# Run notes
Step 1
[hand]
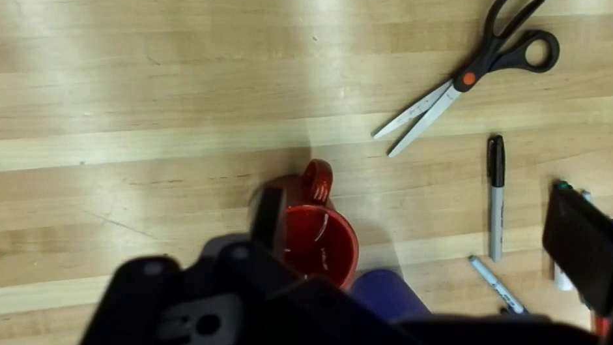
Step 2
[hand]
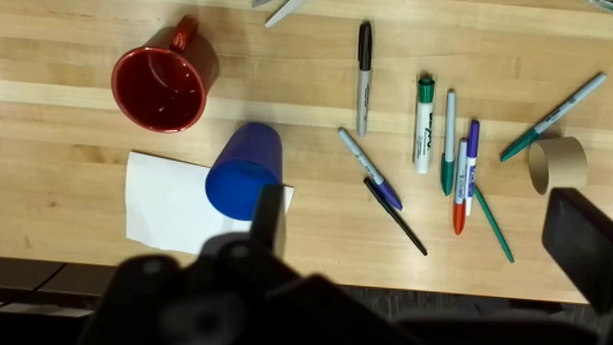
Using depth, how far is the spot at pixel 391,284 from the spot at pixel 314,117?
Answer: About 277 mm, straight-line.
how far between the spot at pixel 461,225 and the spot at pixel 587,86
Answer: Approximately 222 mm.
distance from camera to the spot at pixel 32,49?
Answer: Looks like 538 mm.
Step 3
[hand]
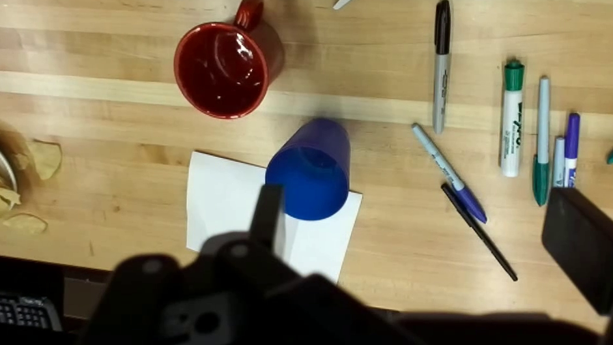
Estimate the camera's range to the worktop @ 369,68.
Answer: Looks like 489 mm.
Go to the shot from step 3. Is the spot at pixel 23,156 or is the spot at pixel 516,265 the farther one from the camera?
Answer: Probably the spot at pixel 23,156.
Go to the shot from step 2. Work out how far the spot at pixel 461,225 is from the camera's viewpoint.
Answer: I'd say 612 mm.
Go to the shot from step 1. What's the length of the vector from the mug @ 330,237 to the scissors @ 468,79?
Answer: Approximately 184 mm.
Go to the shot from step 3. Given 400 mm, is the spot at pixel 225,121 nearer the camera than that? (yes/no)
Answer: No.
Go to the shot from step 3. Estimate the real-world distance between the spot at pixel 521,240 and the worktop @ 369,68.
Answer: ~262 mm
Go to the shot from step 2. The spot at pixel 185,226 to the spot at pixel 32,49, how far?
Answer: Straight line: 277 mm.
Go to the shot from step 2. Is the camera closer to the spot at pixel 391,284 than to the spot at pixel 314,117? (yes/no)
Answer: No.
